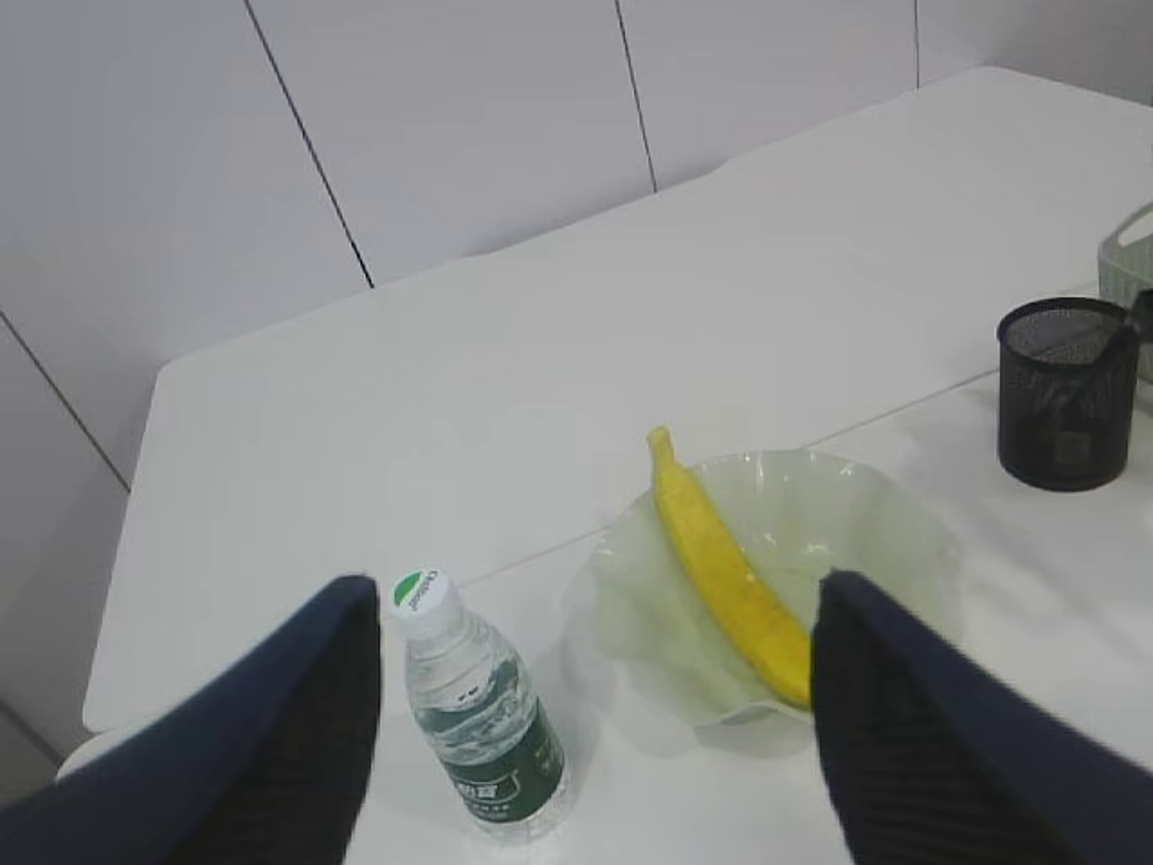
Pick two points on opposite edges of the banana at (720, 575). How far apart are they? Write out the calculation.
Real span: about 3.7 cm
Opposite edges: (697, 591), (745, 559)
Span in the image = sqrt((745 - 697)^2 + (591 - 559)^2) = 58 px
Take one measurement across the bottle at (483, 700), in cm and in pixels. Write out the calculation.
Real span: about 5.6 cm
Opposite edges: (423, 731), (528, 678)
Span in the image = sqrt((528 - 423)^2 + (731 - 678)^2) = 118 px
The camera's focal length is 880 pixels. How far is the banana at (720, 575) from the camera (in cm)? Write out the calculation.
Depth = focal length * real span / span in the image = 880 * 3.7 / 58 = 56.1 cm
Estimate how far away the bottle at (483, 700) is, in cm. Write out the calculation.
Depth = focal length * real span / span in the image = 880 * 5.6 / 118 = 41.8 cm
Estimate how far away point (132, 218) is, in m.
1.009
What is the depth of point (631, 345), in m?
0.875
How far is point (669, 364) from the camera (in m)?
0.831
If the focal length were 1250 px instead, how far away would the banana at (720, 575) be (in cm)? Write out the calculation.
Depth = focal length * real span / span in the image = 1250 * 3.7 / 58 = 79.7 cm
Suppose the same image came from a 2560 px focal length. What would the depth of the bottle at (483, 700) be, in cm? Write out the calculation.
Depth = focal length * real span / span in the image = 2560 * 5.6 / 118 = 121.5 cm
